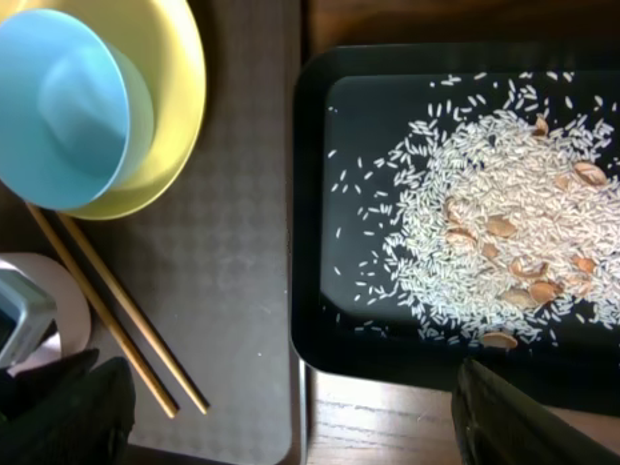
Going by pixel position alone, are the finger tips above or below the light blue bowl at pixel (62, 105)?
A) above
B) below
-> B) below
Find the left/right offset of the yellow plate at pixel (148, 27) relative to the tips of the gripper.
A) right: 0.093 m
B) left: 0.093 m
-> B) left: 0.093 m
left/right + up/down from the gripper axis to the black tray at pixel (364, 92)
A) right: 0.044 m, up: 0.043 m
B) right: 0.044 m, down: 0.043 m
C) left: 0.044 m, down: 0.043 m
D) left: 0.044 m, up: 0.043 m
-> A) right: 0.044 m, up: 0.043 m
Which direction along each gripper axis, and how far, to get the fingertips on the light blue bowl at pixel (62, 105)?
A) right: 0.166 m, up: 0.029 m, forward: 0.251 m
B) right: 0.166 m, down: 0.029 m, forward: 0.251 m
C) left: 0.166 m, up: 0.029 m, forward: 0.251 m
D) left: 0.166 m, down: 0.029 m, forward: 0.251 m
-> C) left: 0.166 m, up: 0.029 m, forward: 0.251 m
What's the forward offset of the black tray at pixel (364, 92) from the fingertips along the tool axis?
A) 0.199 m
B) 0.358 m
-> A) 0.199 m
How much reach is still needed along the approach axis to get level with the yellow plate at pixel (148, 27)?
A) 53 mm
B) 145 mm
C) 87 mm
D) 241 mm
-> D) 241 mm
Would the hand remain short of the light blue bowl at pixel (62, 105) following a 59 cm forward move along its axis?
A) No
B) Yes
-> A) No
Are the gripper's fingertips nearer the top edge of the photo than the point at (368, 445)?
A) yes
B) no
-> A) yes
